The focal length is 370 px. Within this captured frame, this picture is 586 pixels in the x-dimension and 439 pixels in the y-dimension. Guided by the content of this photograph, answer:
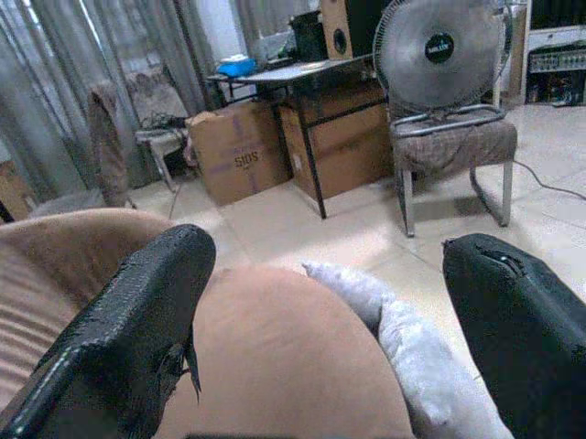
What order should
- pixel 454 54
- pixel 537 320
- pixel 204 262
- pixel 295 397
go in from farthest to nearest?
1. pixel 454 54
2. pixel 295 397
3. pixel 204 262
4. pixel 537 320

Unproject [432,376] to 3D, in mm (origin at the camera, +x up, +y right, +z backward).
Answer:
(-251, 222, -597)

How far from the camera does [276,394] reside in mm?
576

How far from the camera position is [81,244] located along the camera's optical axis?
773 millimetres

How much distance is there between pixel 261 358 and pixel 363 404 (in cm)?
18.7

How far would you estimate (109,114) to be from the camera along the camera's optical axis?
1393 mm

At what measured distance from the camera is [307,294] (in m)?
0.80

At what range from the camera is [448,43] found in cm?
126.9

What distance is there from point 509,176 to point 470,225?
0.26 meters

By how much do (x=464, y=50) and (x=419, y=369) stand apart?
1140 millimetres

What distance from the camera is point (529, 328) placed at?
0.07m

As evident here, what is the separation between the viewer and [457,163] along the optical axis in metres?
1.34

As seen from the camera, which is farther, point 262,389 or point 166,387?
point 262,389

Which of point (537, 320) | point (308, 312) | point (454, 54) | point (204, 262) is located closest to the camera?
point (537, 320)

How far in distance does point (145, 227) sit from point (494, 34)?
1289 mm

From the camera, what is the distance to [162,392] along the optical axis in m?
0.07

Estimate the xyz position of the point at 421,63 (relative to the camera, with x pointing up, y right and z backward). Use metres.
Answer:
(0.553, 0.451, -1.317)

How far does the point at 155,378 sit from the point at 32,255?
2.630ft

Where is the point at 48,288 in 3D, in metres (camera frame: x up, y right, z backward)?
(-0.130, -0.463, -0.706)

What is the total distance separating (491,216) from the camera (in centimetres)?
154.2

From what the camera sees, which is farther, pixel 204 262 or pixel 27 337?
pixel 27 337

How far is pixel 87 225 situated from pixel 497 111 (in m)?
1.40

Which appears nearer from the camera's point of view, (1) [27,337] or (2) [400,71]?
(1) [27,337]
